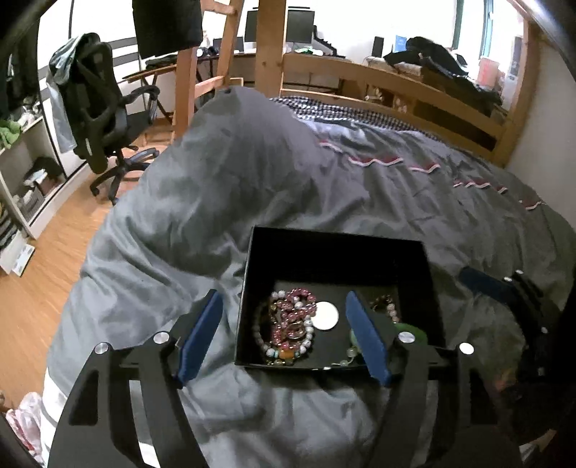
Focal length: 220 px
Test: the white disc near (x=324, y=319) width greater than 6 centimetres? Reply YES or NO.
NO.

